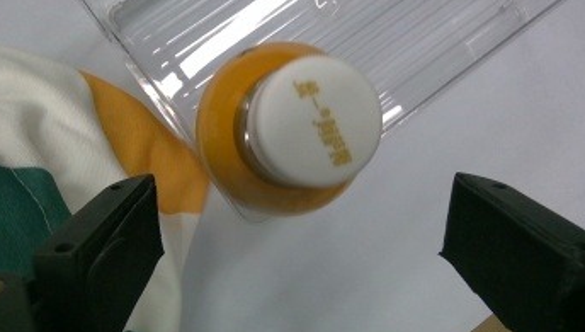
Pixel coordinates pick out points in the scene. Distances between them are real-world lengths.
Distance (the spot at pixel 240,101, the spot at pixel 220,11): 6.4 inches
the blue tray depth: No blue tray in view
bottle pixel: 223,137
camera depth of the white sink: No white sink visible
